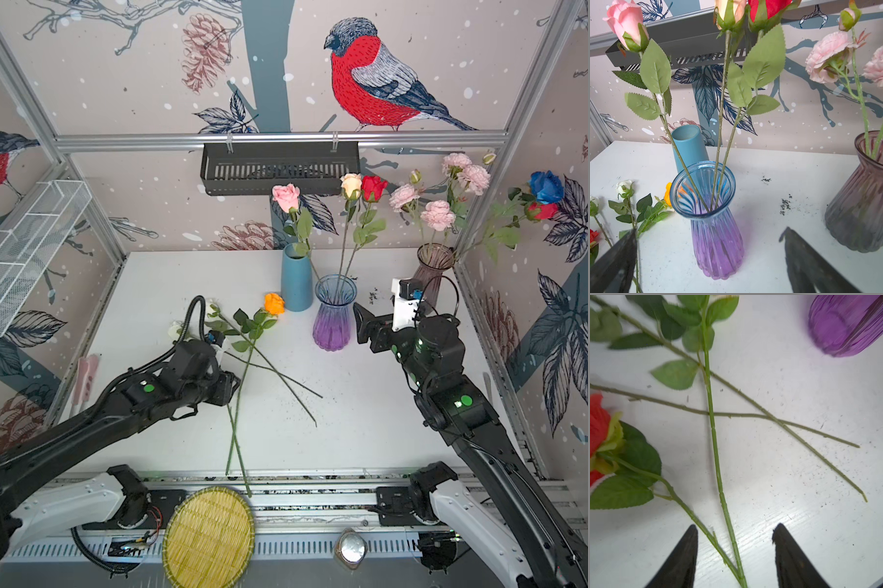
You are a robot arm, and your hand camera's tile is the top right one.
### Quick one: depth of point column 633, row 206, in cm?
Maybe 47.7 cm.

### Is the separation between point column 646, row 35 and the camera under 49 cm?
Yes.

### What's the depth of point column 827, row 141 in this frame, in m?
0.603 m, roughly.

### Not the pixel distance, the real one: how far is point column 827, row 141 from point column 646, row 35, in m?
I'd say 0.591 m.

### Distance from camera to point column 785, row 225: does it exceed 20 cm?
Yes.

